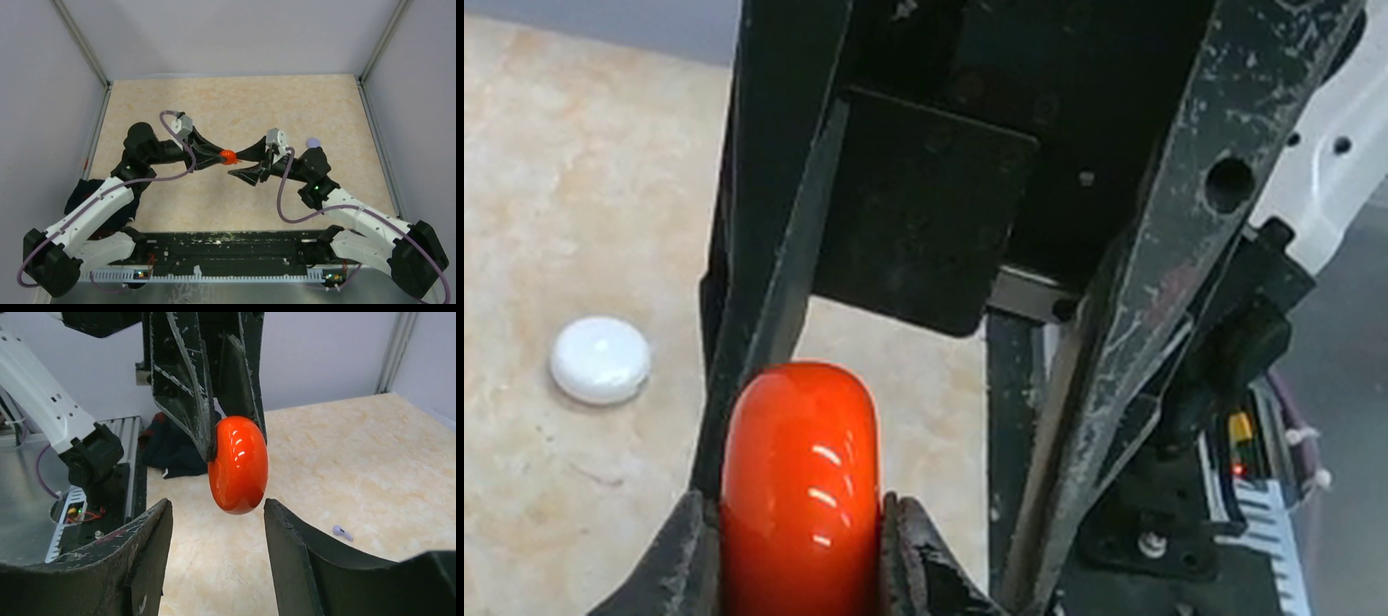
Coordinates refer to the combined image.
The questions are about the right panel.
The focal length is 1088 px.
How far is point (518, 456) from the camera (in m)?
0.51
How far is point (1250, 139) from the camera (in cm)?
17.0
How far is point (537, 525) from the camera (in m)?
0.48
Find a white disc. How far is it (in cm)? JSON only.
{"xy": [598, 359], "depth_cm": 53.0}
